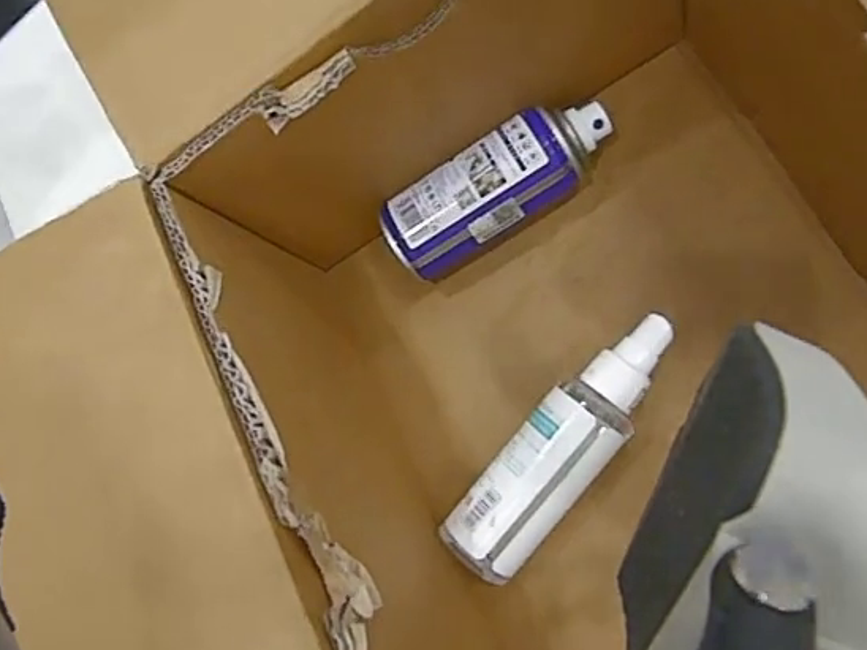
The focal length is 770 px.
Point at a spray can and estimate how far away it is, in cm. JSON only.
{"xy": [530, 162], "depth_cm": 34.7}
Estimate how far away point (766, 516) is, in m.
0.077
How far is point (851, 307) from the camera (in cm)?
32.8
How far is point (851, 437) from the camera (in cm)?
7.8
